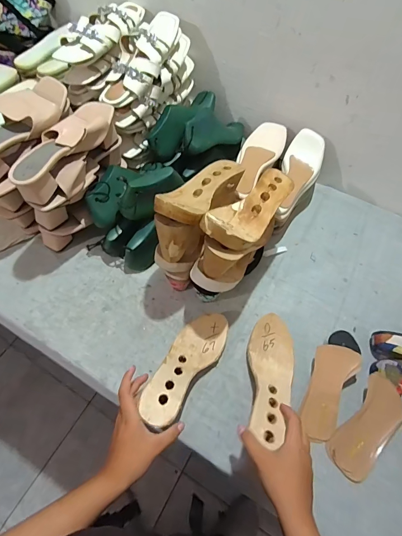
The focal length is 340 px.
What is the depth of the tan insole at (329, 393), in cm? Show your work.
Endpoints: (342, 346), (315, 442)
True size ≈ 17.3 cm
Size in pixels = √((342 - 315)² + (442 - 346)²) = 100 px
Distance = focal length · true size / size in pixels = 340 · 17.3 / 100 = 58.8 cm
